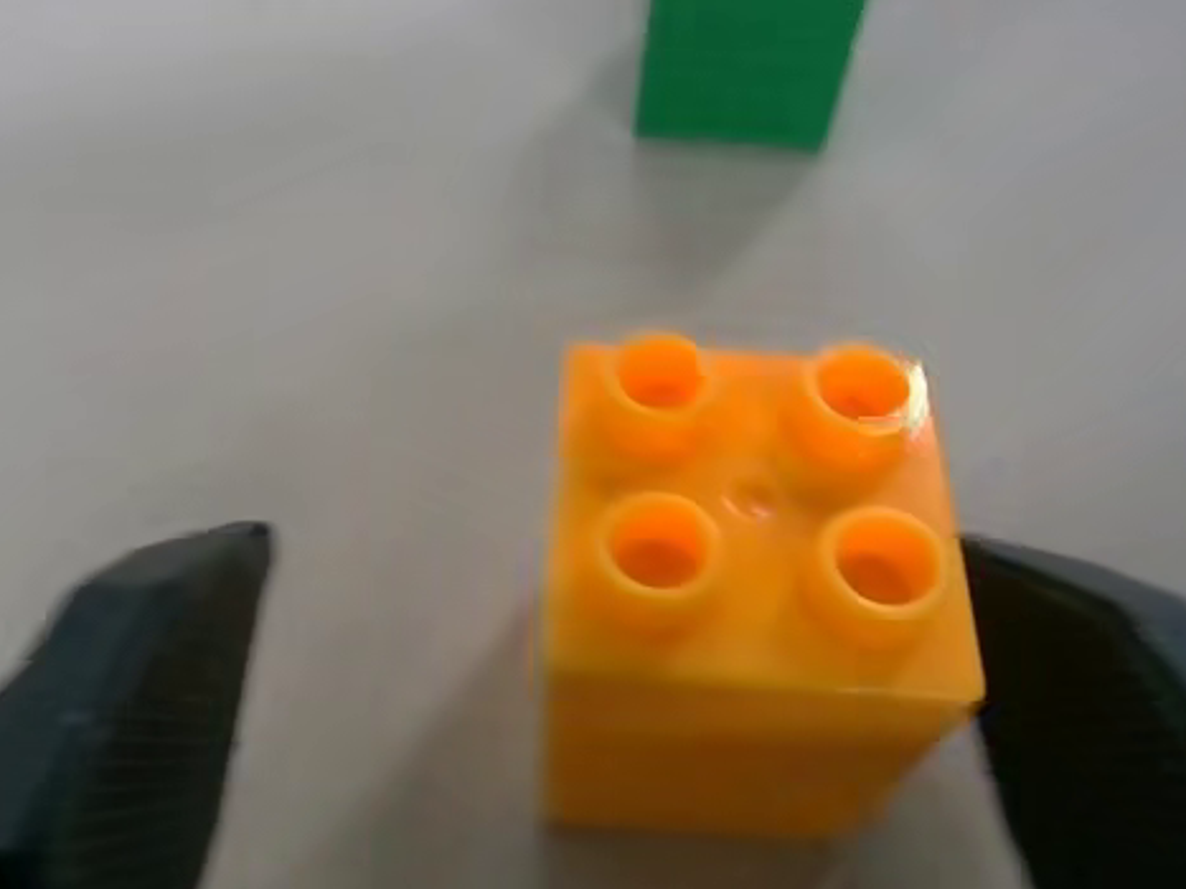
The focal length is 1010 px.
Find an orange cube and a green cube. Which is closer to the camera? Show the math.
Orange cube: at (763, 588), depth ≈ 7.8 cm
Green cube: at (758, 16), depth ≈ 14.5 cm
Compare the depths: 7.8 < 14.5
Answer: orange cube
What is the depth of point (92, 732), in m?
0.063
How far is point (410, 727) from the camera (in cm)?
10.4
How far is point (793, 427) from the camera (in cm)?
8.3
